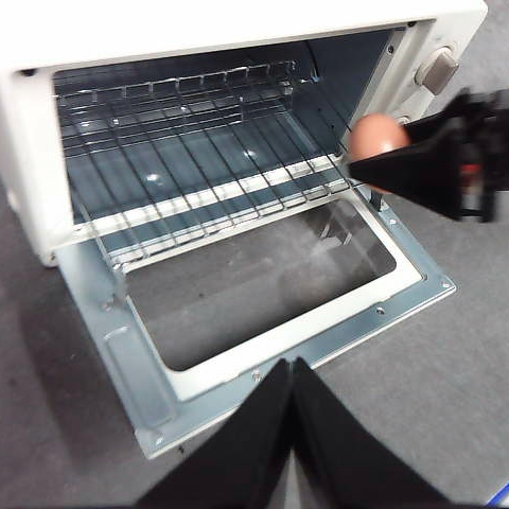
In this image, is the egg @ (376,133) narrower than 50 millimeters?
yes
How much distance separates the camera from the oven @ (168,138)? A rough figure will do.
It's about 47 centimeters away.
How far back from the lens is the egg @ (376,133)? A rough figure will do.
Maybe 34 centimeters.
